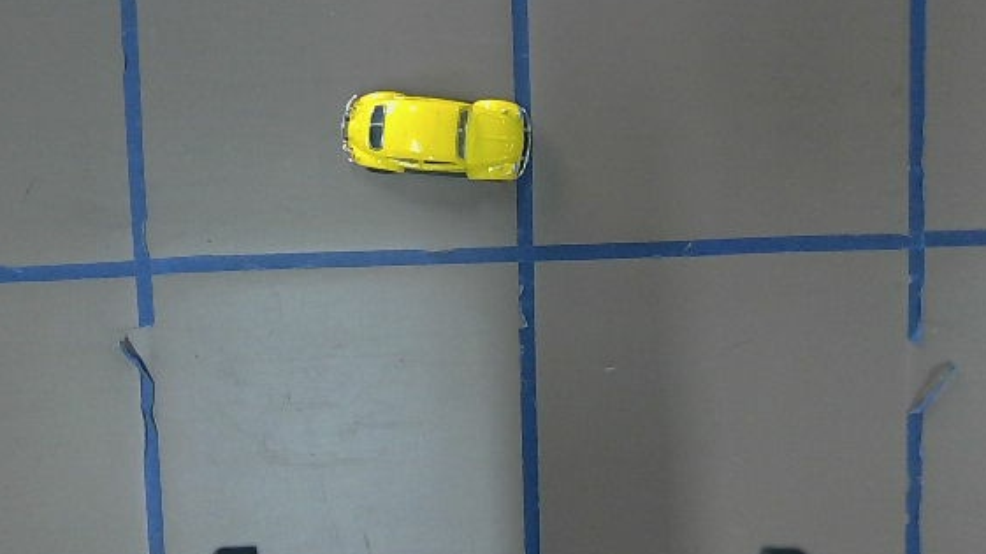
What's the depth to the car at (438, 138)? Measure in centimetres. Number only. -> 46.5
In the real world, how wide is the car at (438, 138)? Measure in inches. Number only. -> 1.7
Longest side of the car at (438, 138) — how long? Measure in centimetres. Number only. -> 11.1
